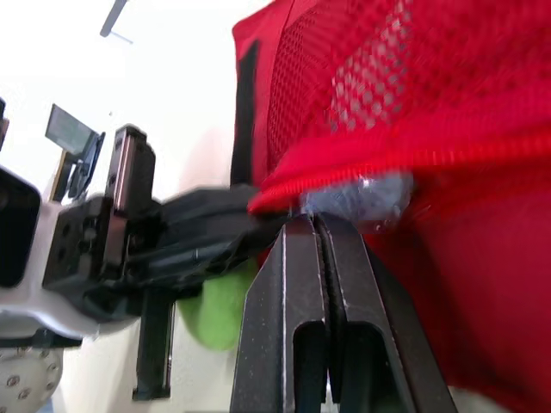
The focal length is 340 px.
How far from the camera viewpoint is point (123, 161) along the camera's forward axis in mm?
141

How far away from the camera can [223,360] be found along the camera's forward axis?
156 mm

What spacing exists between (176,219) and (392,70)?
0.090m

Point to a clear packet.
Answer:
(360, 194)

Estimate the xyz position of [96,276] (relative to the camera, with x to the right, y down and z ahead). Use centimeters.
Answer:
(-6.6, 2.6, 12.1)

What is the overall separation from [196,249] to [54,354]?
0.639ft

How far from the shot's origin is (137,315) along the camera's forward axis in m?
0.146

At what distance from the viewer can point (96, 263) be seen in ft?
0.398

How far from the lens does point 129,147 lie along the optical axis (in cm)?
14.6

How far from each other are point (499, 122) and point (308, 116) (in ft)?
0.245

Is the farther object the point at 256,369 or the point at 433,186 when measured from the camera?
the point at 433,186

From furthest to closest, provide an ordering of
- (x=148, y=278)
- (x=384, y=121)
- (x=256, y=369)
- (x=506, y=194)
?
(x=148, y=278), (x=384, y=121), (x=506, y=194), (x=256, y=369)

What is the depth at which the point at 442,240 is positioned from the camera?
0.278 feet

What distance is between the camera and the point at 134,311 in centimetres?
14.5

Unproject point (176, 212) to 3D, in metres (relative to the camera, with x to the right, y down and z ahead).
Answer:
(-0.039, 0.003, 0.128)

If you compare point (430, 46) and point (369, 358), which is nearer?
point (369, 358)

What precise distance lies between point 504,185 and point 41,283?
158mm

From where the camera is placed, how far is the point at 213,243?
0.112 metres
